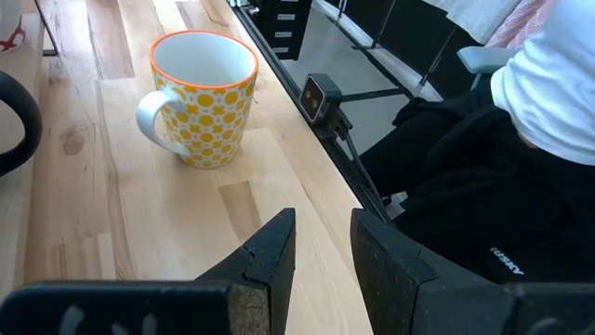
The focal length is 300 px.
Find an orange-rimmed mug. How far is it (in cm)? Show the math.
Location: (203, 63)
Edges: (182, 158), (211, 32)
Span in the image = sqrt((211 - 182)**2 + (158 - 32)**2) = 129 px
Actual span ~ 11.7 cm
Depth = focal length * actual span / span in the image = 300 * 11.7 / 129 = 27.2 cm
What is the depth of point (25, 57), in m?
0.288
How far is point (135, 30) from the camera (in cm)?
43.9
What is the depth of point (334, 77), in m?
2.098
